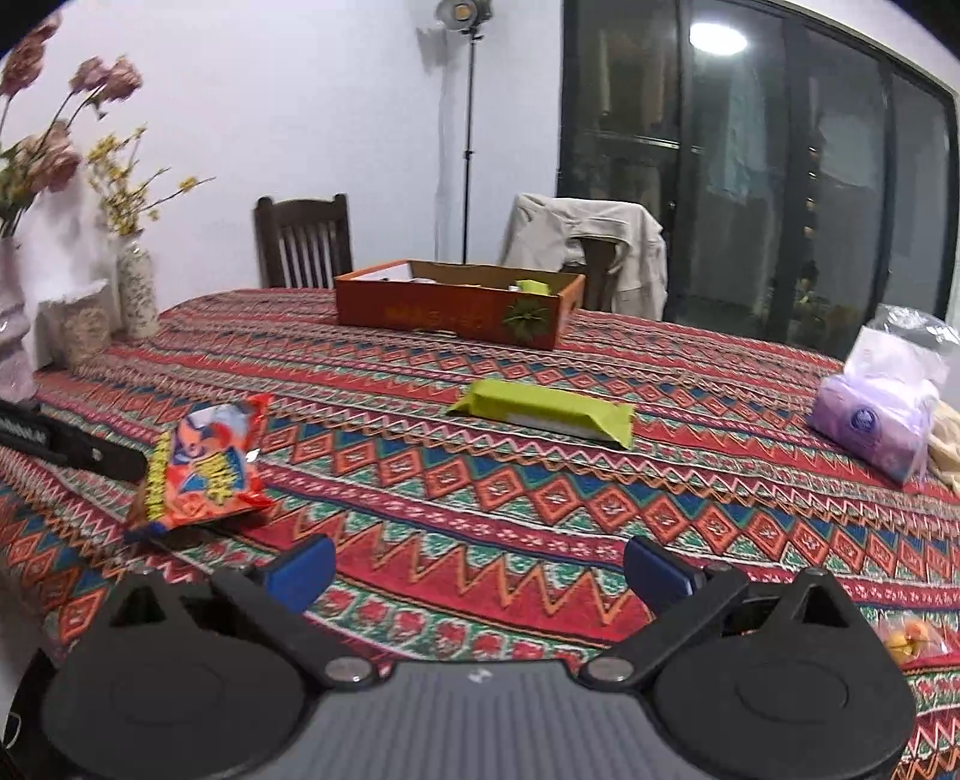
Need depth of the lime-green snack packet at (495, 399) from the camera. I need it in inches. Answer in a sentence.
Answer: Measured from the camera, the lime-green snack packet at (495, 399) is 14.2 inches away.
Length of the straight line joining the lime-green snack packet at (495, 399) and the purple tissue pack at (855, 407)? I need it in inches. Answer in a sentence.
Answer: The lime-green snack packet at (495, 399) and the purple tissue pack at (855, 407) are 14.1 inches apart.
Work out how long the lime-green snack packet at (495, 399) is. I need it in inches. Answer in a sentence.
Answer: In the real world, the longest dimension of the lime-green snack packet at (495, 399) is about 5.5 inches.
